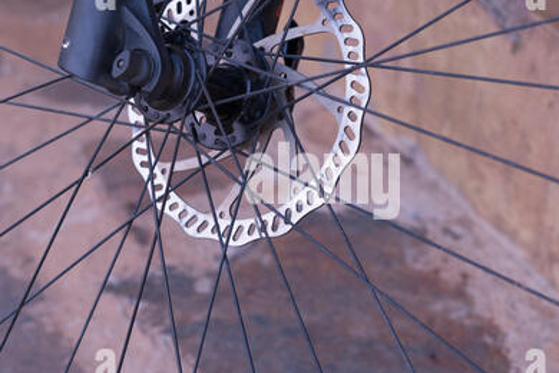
(1) In the real world, how wide is the mounting bolt @ (132, 68)? Roughly is fine.
Solution: Around 2 centimetres.
(2) camera to the spoke @ (462, 257) distance pls
Roughly is fine.
Solution: Around 73 centimetres.
